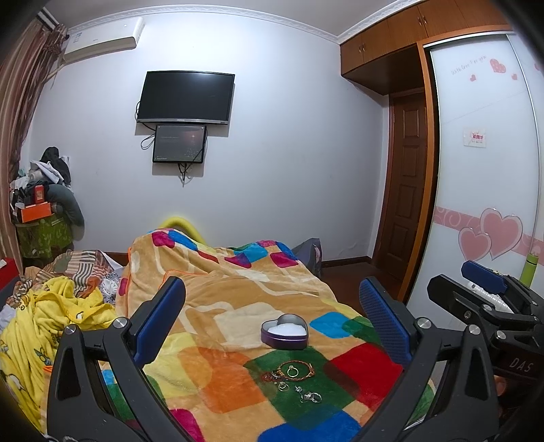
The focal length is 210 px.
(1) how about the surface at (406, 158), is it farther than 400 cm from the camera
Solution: nope
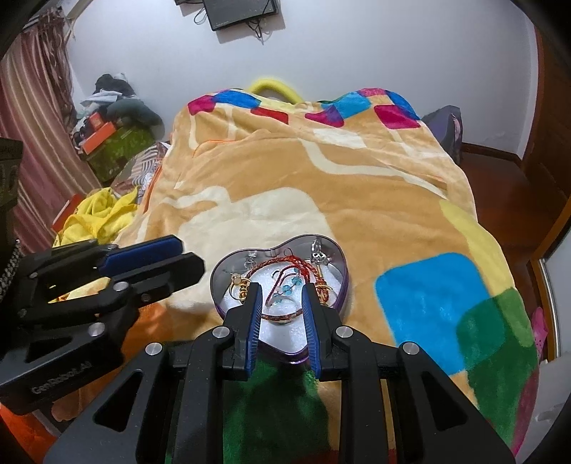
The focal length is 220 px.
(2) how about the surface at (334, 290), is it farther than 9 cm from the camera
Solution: yep
